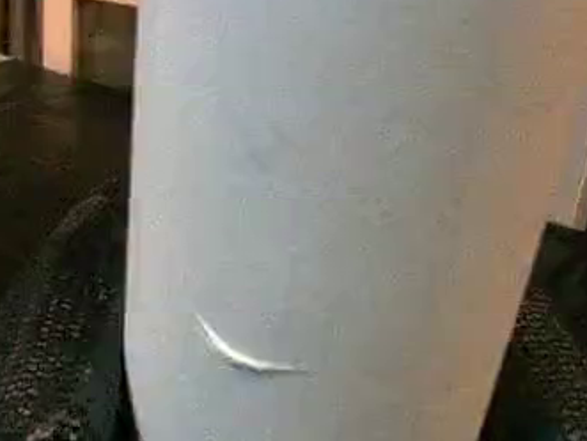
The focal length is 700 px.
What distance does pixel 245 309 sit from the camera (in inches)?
2.40

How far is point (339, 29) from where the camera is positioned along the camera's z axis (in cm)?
4.9

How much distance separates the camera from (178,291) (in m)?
0.063

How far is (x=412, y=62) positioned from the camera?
0.166ft

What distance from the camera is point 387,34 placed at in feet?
0.162

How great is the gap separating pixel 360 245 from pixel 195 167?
0.048 ft

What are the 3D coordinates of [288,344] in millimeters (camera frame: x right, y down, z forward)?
(-1, 11, 62)

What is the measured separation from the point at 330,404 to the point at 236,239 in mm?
18

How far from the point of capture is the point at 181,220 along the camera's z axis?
60 millimetres

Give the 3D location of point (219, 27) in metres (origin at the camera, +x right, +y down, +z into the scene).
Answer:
(-0.006, -0.015, 0.052)

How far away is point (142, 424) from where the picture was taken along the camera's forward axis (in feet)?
0.234

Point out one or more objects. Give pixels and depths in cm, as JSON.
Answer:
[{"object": "leg", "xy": [346, 107], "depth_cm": 5.2}]

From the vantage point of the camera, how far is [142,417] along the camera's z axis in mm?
71
